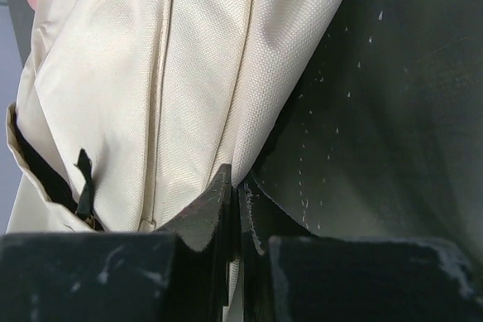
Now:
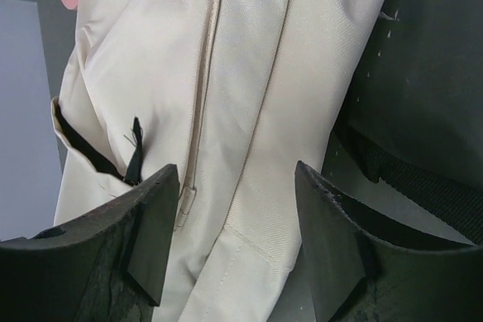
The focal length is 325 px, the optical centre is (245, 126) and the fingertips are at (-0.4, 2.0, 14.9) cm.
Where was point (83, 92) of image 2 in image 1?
[37, 103]
